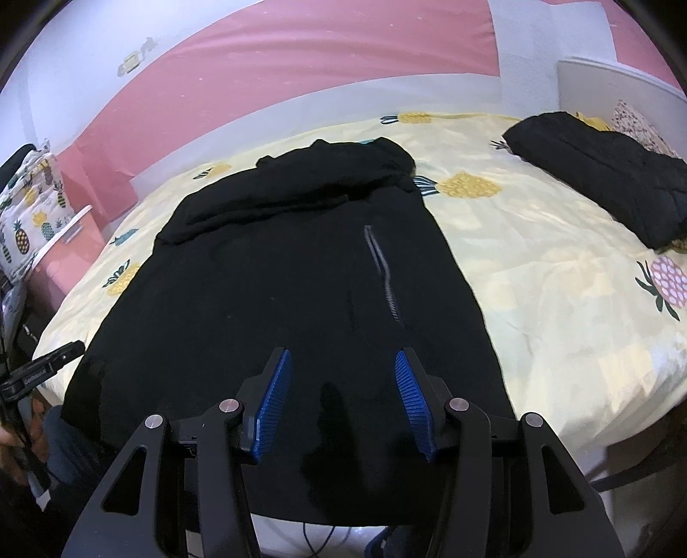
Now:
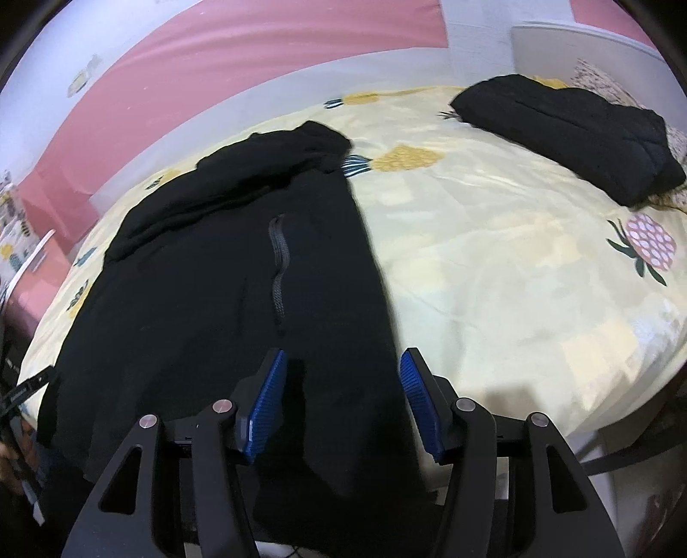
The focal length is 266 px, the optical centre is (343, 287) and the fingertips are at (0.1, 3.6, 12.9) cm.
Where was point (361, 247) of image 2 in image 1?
[452, 266]
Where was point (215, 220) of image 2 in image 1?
[290, 221]
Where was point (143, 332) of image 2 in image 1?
[228, 321]
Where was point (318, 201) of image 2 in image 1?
[406, 218]
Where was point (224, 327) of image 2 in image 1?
[334, 325]
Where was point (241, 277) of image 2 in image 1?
[343, 280]
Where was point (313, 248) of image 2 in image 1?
[412, 262]
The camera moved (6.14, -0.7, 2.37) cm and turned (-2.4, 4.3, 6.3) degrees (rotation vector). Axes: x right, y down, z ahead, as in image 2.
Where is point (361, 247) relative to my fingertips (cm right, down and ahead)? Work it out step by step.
Match in image 1: (452, 266)
Lens distortion: too large to triangulate
Depth by eye ≈ 19.7 cm
Right of the camera = (x − centre x) × depth ÷ focal length = (361 − 343) × 19.7 ÷ 266 = 1.3 cm
Down from the camera = (y − centre y) × depth ÷ focal length = (247 − 287) × 19.7 ÷ 266 = -3.0 cm
From the fingertips = (right, down, depth) − fingertips = (1.3, -3.0, 19.7) − (0.1, 3.6, 12.9) = (1.2, -6.6, 6.8) cm
Between the fingers? no
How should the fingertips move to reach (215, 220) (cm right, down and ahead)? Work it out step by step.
Match in image 1: (290, 221)
Lens distortion: too large to triangulate
Depth by eye ≈ 29.9 cm
Right of the camera ≈ -16.1 cm
Down from the camera ≈ -8.4 cm
From the fingertips = (right, down, depth) − fingertips = (-16.1, -8.4, 29.9) − (0.1, 3.6, 12.9) = (-16.2, -12.0, 17.0) cm
Between the fingers? no
